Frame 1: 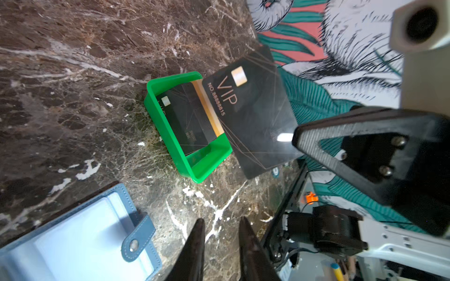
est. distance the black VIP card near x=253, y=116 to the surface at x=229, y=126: 0.8in.
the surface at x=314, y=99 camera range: 22.3in.
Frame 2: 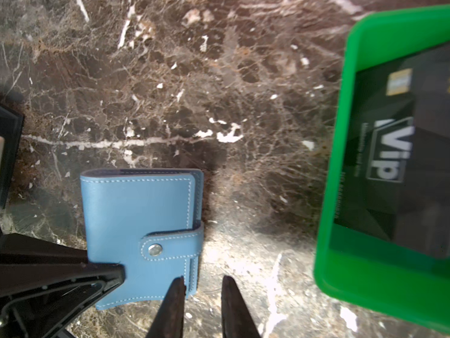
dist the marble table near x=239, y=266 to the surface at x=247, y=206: 1.8in.
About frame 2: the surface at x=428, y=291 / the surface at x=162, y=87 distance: 8.6in.
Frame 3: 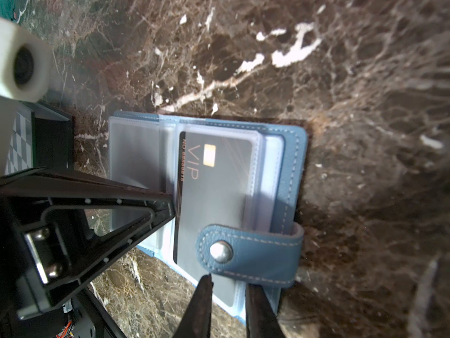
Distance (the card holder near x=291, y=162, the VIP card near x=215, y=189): 1.7in.
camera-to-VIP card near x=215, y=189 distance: 4.3in.
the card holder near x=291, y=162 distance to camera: 3.4in.
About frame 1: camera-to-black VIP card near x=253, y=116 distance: 4.8in.
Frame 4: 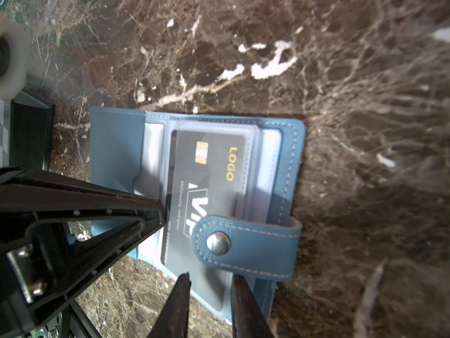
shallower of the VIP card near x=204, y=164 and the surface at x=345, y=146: The surface at x=345, y=146.
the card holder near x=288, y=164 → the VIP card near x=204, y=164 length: 1.7in.
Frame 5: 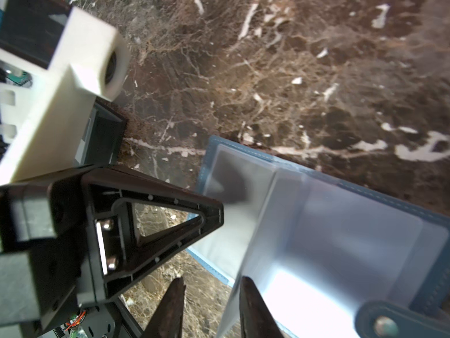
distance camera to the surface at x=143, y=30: 9.2in.
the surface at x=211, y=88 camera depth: 7.1in.
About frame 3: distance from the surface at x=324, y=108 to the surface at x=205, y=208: 3.1in.
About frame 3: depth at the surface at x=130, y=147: 6.1in.
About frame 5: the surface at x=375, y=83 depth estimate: 4.8in.
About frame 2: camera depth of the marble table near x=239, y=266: 6.4in.
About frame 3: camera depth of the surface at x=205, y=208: 4.5in.
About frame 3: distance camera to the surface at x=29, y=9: 12.6in.
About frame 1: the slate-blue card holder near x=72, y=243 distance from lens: 5.4in.
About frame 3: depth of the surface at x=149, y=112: 6.0in.
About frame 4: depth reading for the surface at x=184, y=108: 4.8in.
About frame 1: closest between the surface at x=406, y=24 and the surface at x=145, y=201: The surface at x=406, y=24.
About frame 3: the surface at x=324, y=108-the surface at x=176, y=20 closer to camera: The surface at x=324, y=108.
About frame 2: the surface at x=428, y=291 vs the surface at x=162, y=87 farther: The surface at x=162, y=87.
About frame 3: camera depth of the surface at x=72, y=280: 4.1in.
